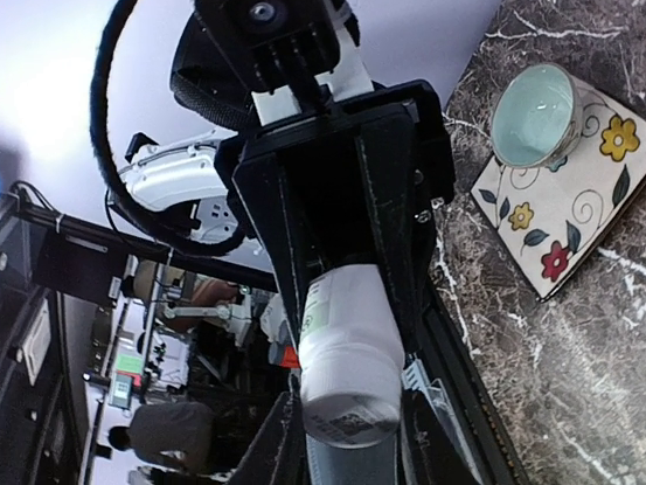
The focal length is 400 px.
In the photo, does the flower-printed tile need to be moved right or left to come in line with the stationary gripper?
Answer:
Left
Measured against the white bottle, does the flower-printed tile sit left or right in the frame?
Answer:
Right
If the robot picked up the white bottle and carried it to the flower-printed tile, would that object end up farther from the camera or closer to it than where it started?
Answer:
Farther
